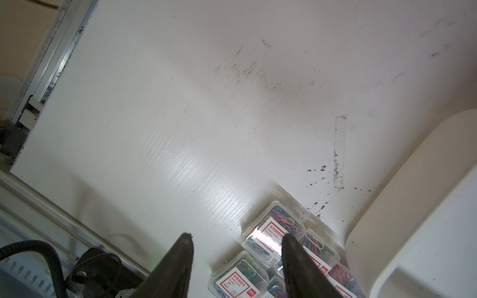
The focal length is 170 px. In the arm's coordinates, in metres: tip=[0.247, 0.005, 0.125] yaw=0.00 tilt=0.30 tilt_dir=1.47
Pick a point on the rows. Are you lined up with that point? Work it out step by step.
Rows: pixel (270, 230)
Spot straight below the gripper: (235, 174)
Offset right in the image ≈ 0.041 m
Offset up in the image ≈ -0.056 m
Image right, in the arm's axes = (cos(yaw), sin(yaw)) = (cos(0.00), sin(0.00)) = (1.000, 0.000)
Image up, in the arm's axes = (-sin(yaw), cos(yaw)) = (0.000, 1.000)
Move = offset right × image right + offset up × image up = 0.041 × (1.000, 0.000) + (-0.056) × (0.000, 1.000) = (0.041, -0.056) m
Target = tip + move = (0.247, 0.005) + (0.041, -0.056) = (0.288, -0.051) m
Length of the move = √(0.041² + (-0.056)²) = 0.069 m
Lined up (within 0.02 m)? 0.069 ≥ 0.02, so no
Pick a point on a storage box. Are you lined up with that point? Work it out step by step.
Storage box: pixel (413, 206)
Spot straight below the gripper: (235, 174)
Offset right in the image ≈ 0.158 m
Offset up in the image ≈ -0.007 m
Image right, in the arm's axes = (cos(yaw), sin(yaw)) = (cos(0.00), sin(0.00)) = (1.000, 0.000)
Image up, in the arm's axes = (-sin(yaw), cos(yaw)) = (0.000, 1.000)
Move = offset right × image right + offset up × image up = 0.158 × (1.000, 0.000) + (-0.007) × (0.000, 1.000) = (0.158, -0.007) m
Target = tip + move = (0.247, 0.005) + (0.158, -0.007) = (0.405, -0.002) m
Length of the move = √(0.158² + (-0.007)²) = 0.158 m
Lined up (within 0.02 m)? 0.158 ≥ 0.02, so no
